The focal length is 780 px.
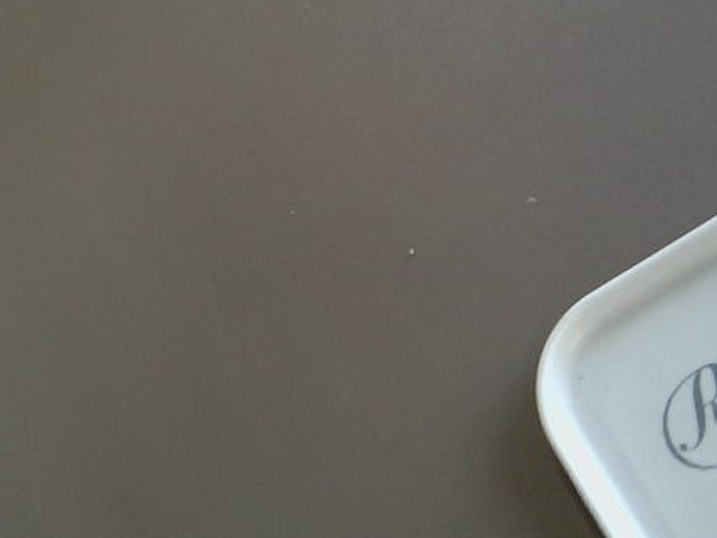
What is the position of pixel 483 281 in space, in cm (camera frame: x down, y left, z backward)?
(0.4, -4.4, -27.2)

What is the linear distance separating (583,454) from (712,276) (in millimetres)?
70

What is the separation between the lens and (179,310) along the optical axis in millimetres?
313

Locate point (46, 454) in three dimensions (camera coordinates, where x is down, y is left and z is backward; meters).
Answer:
(0.077, 0.128, -0.321)

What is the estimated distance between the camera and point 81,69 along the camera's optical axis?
359 mm

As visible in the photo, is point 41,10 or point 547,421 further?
point 41,10

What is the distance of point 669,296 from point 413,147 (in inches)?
4.17

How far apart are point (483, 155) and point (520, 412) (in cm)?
9.3

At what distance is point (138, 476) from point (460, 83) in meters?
0.195

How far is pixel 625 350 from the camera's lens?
0.248m

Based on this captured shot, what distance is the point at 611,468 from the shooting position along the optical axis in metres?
0.240

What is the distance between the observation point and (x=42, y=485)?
1.045 feet

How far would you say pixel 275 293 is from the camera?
30.0 cm

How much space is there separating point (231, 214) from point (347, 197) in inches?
1.97

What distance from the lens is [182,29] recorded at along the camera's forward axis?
13.51 inches

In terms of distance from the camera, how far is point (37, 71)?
368mm

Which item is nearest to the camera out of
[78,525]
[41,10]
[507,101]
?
[507,101]

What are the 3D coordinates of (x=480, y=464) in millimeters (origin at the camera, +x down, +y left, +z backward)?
(66, -41, -259)

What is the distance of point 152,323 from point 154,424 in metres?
0.040

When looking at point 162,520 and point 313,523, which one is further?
point 162,520

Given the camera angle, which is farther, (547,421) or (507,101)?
(507,101)

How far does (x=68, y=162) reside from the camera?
1.148 feet

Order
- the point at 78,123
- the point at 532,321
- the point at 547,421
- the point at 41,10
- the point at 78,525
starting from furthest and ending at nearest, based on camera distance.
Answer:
the point at 41,10 > the point at 78,123 > the point at 78,525 > the point at 532,321 > the point at 547,421
